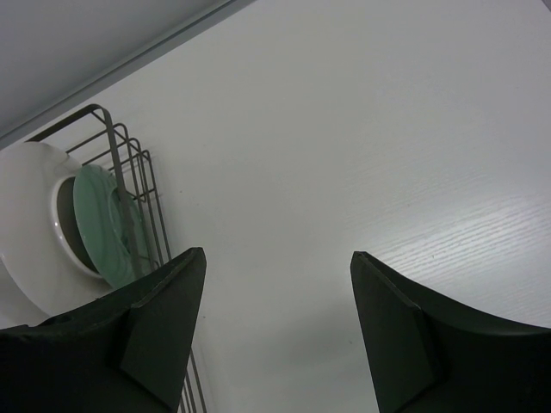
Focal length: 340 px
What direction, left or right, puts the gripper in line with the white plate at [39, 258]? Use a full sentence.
To grasp the white plate at [39, 258], the jaws have to slide left.
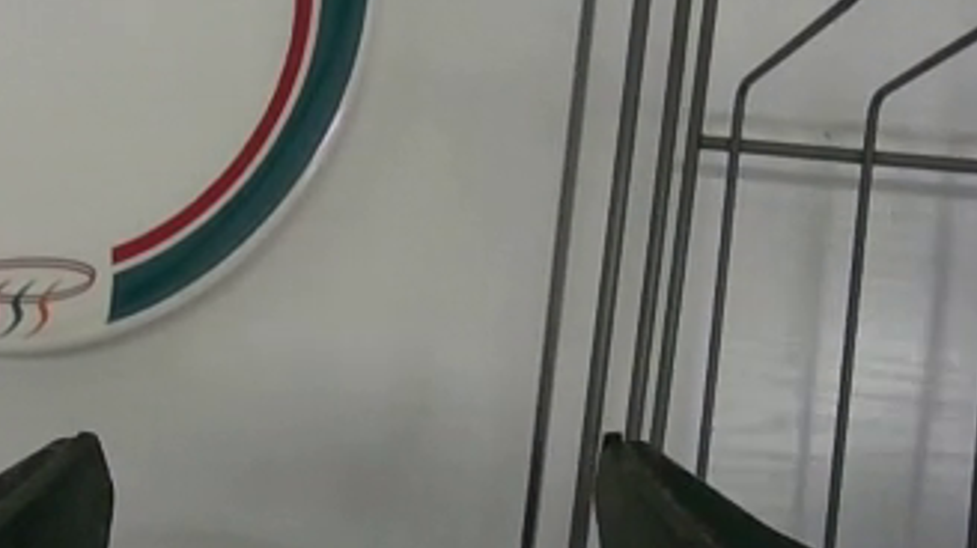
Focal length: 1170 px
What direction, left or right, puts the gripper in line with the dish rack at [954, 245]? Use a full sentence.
To grasp the dish rack at [954, 245], the jaws have to slide right.
